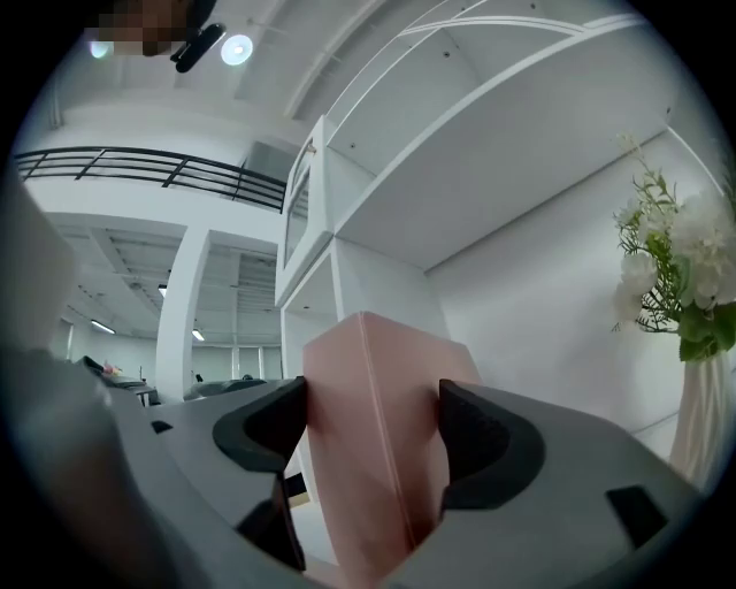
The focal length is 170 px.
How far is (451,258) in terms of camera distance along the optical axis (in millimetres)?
351

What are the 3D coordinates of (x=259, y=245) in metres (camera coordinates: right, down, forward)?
(-1.177, -0.517, 1.628)

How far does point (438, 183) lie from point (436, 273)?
226mm

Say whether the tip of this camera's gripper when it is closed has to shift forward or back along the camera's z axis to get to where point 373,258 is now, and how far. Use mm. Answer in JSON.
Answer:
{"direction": "forward", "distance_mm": 163}

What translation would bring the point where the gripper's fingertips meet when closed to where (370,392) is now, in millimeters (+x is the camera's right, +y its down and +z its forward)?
(7, -17, -48)

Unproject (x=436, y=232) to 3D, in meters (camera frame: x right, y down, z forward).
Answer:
(0.108, -0.100, 0.265)

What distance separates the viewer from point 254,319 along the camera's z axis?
11.642ft

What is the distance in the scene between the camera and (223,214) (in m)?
1.371

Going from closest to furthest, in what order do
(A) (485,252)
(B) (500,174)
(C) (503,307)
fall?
(B) (500,174) → (C) (503,307) → (A) (485,252)

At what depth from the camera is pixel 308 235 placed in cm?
27.2

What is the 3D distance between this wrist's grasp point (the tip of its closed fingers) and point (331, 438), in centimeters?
4.5

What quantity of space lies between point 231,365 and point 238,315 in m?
2.128

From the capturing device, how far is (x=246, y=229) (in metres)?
1.498

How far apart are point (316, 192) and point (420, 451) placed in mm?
358

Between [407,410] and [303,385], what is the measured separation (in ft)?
0.179

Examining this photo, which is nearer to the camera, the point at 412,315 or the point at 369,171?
the point at 412,315

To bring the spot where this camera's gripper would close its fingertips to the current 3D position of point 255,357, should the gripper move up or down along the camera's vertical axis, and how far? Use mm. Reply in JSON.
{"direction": "down", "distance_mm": 1976}

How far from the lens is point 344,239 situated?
0.243m

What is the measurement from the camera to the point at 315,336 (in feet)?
1.436

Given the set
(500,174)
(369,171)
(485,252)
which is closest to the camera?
(500,174)

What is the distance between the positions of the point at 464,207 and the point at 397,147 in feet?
1.065

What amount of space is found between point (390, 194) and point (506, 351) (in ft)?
1.019

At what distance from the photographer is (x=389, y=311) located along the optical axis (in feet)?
0.796

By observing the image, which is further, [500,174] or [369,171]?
[369,171]

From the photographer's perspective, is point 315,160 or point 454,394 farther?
point 315,160

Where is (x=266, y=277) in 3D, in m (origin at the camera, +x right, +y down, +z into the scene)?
(-1.670, -0.264, 2.543)

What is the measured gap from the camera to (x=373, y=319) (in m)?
0.078
